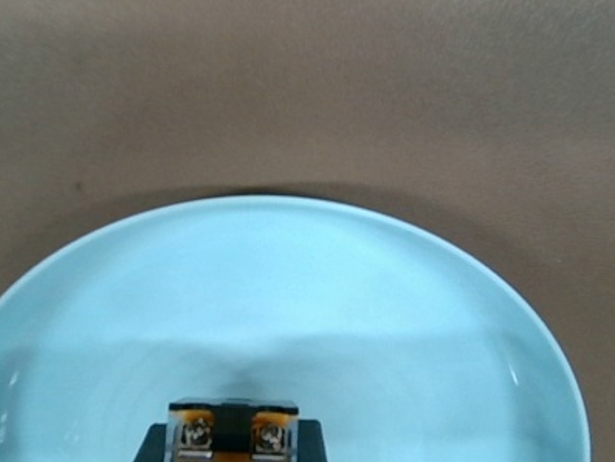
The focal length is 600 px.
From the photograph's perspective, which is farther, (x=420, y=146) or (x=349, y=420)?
(x=349, y=420)

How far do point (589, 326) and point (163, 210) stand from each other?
125mm

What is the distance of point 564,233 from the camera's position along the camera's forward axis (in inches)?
6.56

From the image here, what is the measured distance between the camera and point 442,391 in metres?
0.180

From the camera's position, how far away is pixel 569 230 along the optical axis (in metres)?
0.167

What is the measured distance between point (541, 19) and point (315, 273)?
84mm

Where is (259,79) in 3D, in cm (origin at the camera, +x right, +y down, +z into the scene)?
(-1.2, -3.7, 14.8)

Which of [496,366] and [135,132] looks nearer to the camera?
[135,132]

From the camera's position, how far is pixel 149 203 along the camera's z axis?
15.8cm

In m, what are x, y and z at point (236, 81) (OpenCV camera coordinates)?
(-0.018, -0.037, 0.148)

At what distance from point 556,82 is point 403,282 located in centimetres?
6.4

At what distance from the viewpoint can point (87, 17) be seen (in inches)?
5.53

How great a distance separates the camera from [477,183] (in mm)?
161

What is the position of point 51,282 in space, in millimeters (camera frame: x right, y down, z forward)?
(-66, 13, 151)

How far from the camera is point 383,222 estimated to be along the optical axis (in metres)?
0.145

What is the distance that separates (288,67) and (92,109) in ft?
0.165

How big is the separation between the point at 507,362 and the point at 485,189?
2.00 inches

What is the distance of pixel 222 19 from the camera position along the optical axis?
5.61 inches

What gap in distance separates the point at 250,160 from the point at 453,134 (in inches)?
2.06

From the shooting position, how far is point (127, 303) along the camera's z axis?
0.164 meters
